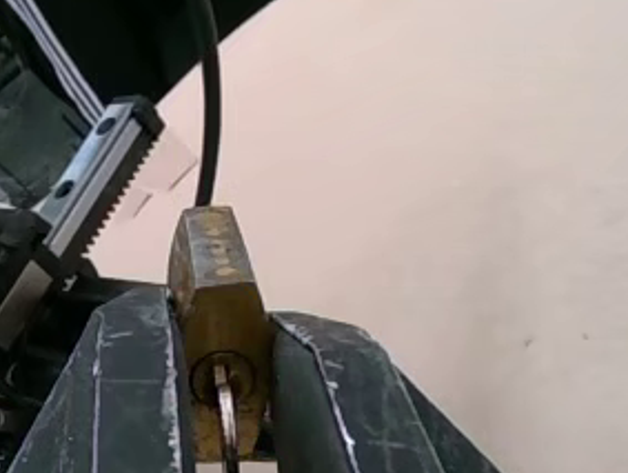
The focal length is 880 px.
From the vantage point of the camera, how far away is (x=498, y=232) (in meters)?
0.336

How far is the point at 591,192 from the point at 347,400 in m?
0.269

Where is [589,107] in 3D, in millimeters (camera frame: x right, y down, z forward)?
(103, -49, 361)

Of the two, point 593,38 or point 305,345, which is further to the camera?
point 593,38

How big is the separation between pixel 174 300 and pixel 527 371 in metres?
0.202

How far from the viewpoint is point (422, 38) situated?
479mm

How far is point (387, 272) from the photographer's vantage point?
0.353 m

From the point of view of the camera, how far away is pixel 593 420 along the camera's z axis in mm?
257

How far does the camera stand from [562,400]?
26.8cm

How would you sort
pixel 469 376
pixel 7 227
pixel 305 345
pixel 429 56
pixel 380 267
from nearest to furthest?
pixel 305 345 → pixel 7 227 → pixel 469 376 → pixel 380 267 → pixel 429 56

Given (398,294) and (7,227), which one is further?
(398,294)

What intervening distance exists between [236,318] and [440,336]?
0.225 meters

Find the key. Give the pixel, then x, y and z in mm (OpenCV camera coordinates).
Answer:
(227, 431), at (-10, 22, 96)

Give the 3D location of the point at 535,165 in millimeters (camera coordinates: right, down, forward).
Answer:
(82, -26, 352)

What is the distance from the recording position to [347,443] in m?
0.069

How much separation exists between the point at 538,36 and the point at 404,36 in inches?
3.65

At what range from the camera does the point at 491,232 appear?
13.30 inches

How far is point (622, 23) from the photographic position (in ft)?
1.276
